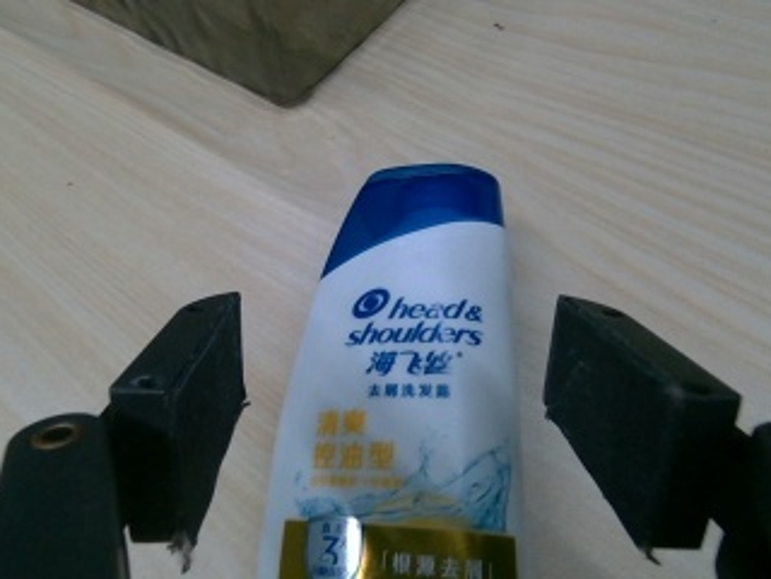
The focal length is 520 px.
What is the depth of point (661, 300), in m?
0.161
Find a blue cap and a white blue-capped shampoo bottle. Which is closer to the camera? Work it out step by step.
Blue cap: pixel (413, 199), depth ~ 14.6 cm
White blue-capped shampoo bottle: pixel (396, 476), depth ~ 11.1 cm
Comparison: 11.1 < 14.6
Answer: white blue-capped shampoo bottle
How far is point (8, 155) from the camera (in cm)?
22.1
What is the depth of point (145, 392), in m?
0.066
